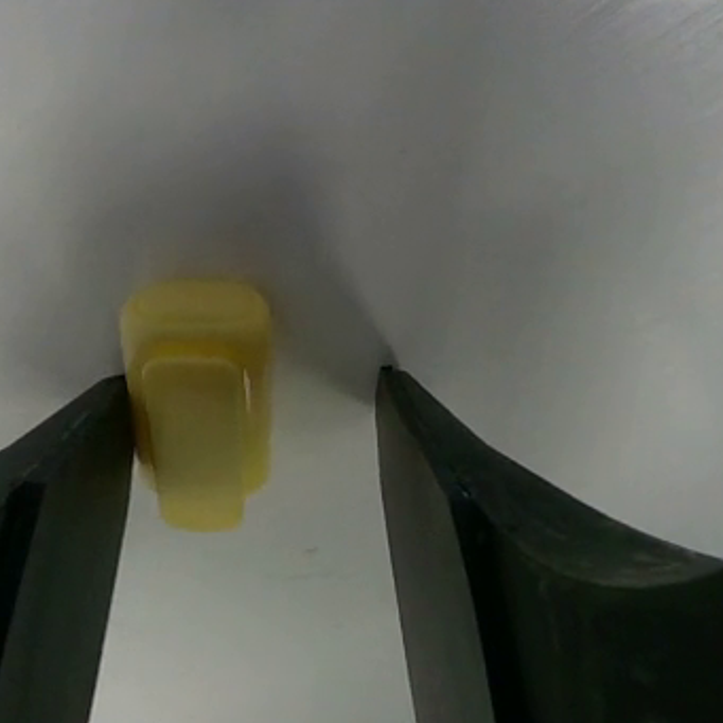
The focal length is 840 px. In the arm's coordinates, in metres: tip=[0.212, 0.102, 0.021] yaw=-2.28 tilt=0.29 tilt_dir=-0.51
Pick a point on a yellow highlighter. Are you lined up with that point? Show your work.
Yellow highlighter: pixel (191, 336)
Going straight down, the gripper lands at: (254, 391)
Gap right in the image ≈ -0.009 m
Gap up in the image ≈ 0.018 m
Image right, in the arm's axes = (cos(yaw), sin(yaw)) = (cos(-2.28), sin(-2.28)) = (-0.651, -0.759)
Image up, in the arm's axes = (-sin(yaw), cos(yaw)) = (0.759, -0.651)
Move = gap right * image right + gap up * image up = -0.009 * (-0.651, -0.759) + 0.018 * (0.759, -0.651) = (0.020, -0.005) m
New position = tip + move = (0.212, 0.102) + (0.020, -0.005) = (0.232, 0.097) m
Distance to move = sqrt(0.020^2 + (-0.005)^2) = 0.021 m
Lined up (within 0.02 m)? 0.021 >= 0.02, so no
